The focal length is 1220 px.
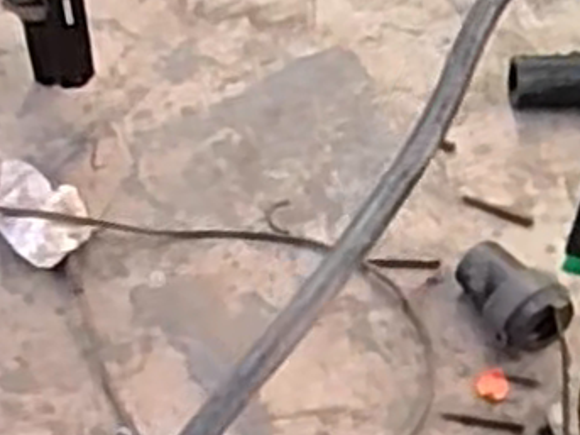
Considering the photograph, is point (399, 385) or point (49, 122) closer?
point (399, 385)

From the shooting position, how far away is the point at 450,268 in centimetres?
78.8

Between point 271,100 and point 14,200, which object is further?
point 271,100

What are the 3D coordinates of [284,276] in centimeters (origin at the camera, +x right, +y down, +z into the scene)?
(-0.3, 3.8, 77.7)

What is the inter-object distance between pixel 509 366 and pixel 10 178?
338mm

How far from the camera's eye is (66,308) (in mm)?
752

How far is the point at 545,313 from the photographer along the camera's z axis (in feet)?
2.389

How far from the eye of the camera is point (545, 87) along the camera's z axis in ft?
2.831

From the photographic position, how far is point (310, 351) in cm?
74.5

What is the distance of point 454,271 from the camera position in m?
0.784

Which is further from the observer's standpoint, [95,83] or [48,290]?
[95,83]

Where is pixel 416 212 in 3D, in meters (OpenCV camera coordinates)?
(0.083, -0.003, 0.807)

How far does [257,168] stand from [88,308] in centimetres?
15.4

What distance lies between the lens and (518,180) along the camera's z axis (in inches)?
32.91

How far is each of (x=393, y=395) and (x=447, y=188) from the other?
160 mm

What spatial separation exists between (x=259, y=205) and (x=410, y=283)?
112mm

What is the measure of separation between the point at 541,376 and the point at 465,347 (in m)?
0.049

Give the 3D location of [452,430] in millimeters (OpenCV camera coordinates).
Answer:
(97, 127, 723)

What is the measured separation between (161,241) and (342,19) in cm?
23.8

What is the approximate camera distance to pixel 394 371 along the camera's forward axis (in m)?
0.746

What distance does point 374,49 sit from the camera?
0.897 m
